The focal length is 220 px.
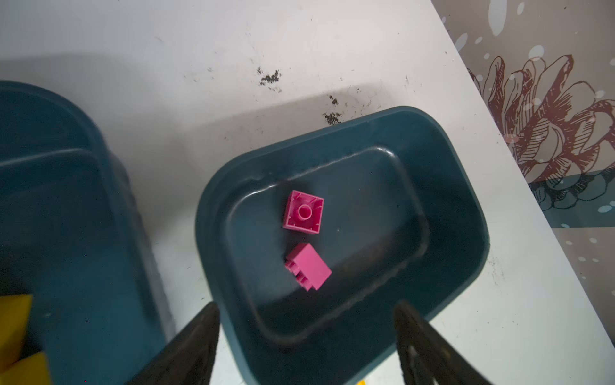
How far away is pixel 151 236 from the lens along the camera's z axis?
0.181 m

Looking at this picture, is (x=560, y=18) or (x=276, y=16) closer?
(x=276, y=16)

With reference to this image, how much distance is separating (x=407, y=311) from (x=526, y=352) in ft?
1.128

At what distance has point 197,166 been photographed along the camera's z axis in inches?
8.02

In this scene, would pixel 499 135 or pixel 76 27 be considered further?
pixel 499 135

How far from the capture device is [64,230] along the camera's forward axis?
0.164m

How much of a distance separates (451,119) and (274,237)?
1.008 ft

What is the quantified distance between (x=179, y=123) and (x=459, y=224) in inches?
11.76

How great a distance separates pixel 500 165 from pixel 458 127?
9.0 centimetres

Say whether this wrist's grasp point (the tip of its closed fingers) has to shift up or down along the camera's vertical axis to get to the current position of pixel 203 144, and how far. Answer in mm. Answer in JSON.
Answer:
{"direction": "up", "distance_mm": 90}

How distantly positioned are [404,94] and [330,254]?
9.24 inches

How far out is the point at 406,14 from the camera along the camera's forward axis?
344mm

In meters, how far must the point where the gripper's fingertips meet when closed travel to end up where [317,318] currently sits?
0.128

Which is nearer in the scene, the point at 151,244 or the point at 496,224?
the point at 151,244

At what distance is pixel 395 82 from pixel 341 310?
282mm

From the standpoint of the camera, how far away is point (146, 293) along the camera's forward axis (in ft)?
0.396

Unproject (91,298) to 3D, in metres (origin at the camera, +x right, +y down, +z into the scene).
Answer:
(-0.160, 0.077, 0.160)

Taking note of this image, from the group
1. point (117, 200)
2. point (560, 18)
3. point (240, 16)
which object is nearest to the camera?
point (117, 200)

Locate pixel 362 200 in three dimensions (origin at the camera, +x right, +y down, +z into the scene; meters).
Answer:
(0.064, 0.013, 0.246)

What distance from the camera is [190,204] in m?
0.195

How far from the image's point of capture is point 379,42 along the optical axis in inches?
12.30

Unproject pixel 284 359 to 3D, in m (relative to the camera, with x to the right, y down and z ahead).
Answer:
(-0.018, 0.128, 0.173)

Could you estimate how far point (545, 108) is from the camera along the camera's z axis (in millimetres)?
344

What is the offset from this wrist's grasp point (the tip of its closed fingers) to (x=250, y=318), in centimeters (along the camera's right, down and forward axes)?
(-4.5, 5.0, 8.4)

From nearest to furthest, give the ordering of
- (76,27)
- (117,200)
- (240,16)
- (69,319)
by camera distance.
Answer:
(117,200), (69,319), (76,27), (240,16)

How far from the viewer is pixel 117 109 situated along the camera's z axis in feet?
0.637

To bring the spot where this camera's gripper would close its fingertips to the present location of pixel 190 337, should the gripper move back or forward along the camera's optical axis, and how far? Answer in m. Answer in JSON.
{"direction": "back", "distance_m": 0.021}
